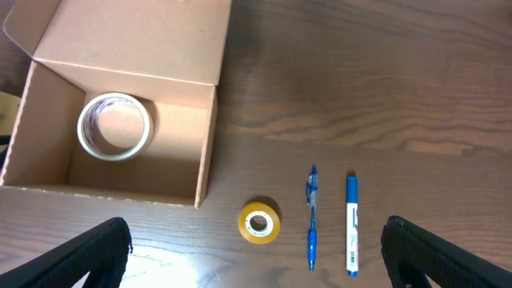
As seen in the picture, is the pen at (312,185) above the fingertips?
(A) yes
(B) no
A
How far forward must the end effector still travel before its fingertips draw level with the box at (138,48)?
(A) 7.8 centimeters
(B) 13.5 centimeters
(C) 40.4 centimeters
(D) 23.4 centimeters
D
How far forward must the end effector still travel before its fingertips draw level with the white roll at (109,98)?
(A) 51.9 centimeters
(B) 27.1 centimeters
B
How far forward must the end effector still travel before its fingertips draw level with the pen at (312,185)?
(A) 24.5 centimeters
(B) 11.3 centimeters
A
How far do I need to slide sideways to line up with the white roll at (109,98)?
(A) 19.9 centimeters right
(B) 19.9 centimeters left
B
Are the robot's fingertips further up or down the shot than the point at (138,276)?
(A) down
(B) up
B
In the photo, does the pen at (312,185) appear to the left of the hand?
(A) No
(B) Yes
A
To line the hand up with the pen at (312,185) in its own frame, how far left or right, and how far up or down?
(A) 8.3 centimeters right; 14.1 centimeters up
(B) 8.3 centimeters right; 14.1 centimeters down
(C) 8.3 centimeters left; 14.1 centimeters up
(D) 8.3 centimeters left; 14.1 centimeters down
B
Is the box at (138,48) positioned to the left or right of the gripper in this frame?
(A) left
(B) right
A
